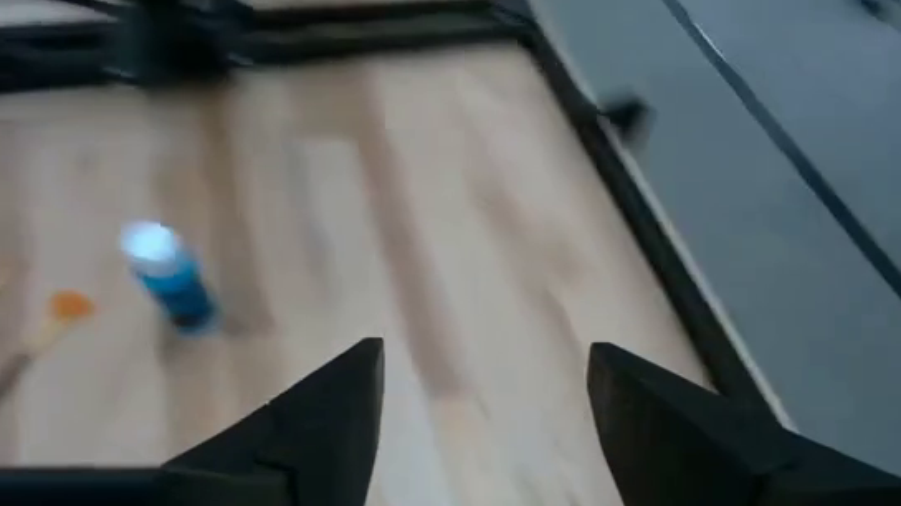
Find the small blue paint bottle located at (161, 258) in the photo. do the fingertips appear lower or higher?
lower
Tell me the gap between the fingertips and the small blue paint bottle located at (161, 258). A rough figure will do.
10 in
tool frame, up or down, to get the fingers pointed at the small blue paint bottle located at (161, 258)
down
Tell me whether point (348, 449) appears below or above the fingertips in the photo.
below
